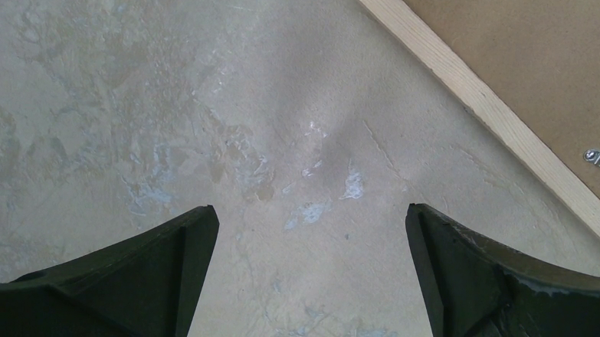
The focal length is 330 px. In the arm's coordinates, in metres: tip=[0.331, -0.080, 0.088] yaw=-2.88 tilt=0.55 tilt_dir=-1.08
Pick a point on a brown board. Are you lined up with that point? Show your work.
Brown board: at (545, 28)
Where the gripper would land: (333, 161)
Error right in the image ≈ 0.115 m
Error up in the image ≈ 0.082 m
Image right, in the arm's axes = (cos(yaw), sin(yaw)) = (cos(-2.88), sin(-2.88)) = (-0.966, -0.259)
Image up, in the arm's axes = (-sin(yaw), cos(yaw)) = (0.259, -0.966)
Move = error right × image right + error up × image up = 0.115 × (-0.966, -0.259) + 0.082 × (0.259, -0.966) = (-0.090, -0.109) m
Target = tip + move = (0.331, -0.080) + (-0.090, -0.109) = (0.241, -0.189) m
Distance to move = √((-0.090)² + (-0.109)²) = 0.141 m
Lined up (within 0.02 m)? 0.141 ≥ 0.02, so no
